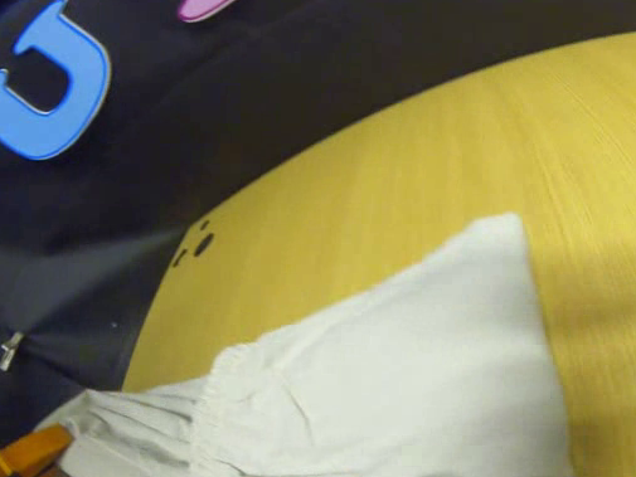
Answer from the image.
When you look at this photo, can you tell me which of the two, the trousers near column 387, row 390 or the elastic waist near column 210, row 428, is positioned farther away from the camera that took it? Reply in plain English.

The elastic waist, by depth.

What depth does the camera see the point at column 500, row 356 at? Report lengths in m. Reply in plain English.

0.188 m or so.

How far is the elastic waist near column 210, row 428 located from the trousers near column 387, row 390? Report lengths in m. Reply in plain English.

Close to 0.191 m.

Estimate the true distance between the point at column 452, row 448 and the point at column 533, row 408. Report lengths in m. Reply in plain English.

It comes to 0.049 m.

